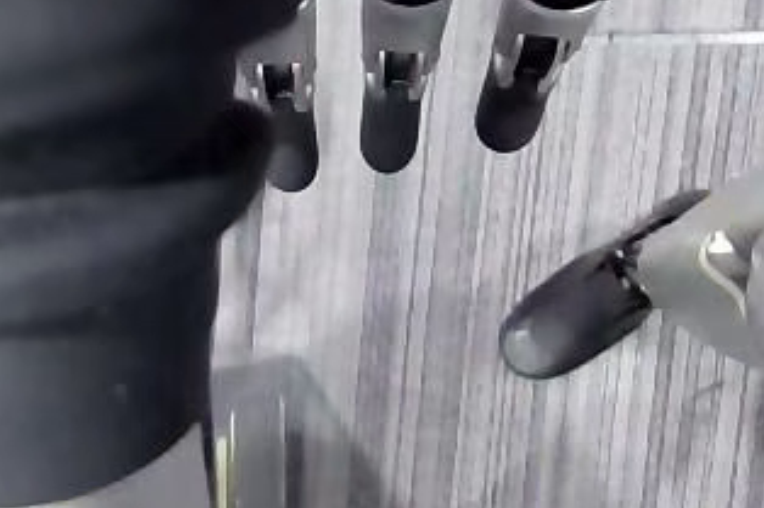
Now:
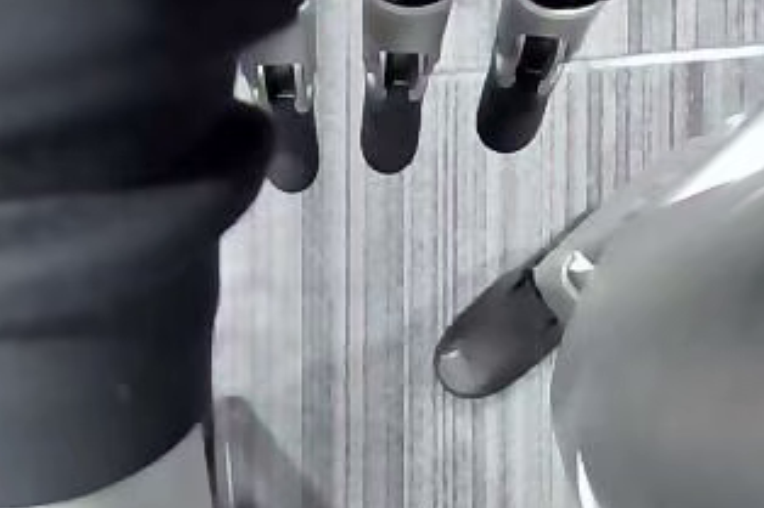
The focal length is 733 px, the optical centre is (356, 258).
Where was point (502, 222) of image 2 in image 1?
[586, 198]
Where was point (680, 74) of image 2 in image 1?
out of view
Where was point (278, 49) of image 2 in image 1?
on the gripper
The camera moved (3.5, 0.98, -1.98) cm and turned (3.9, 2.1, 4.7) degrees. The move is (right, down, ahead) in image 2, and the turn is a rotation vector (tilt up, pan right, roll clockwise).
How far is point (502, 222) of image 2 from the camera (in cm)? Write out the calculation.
Match in image 1: (586, 198)
Lens distortion: small
With the camera's turn undone = (586, 198) rotated by (-3.9, -2.1, -4.7) degrees = (552, 231)
Parallax in x = 552 − 502 = 50 px
Pixels from centre = 552 − 356 = 196 px
Depth = (focal length × move right − pixels from centre × move ahead) / parallax = (733 × 3.5 − 196 × (-1.98)) / 50 = (2565.5 − (-388.08)) / 50 = 2953.58 / 50 = 59.1 cm
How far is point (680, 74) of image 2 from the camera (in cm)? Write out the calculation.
Match in image 1: out of view, so can't triangulate
Depth by eye ≈ 56.5 cm
